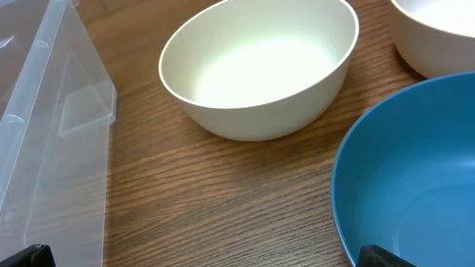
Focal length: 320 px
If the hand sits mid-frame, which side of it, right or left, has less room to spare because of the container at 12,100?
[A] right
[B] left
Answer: [B]
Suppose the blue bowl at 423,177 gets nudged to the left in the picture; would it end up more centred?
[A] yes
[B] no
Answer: [A]
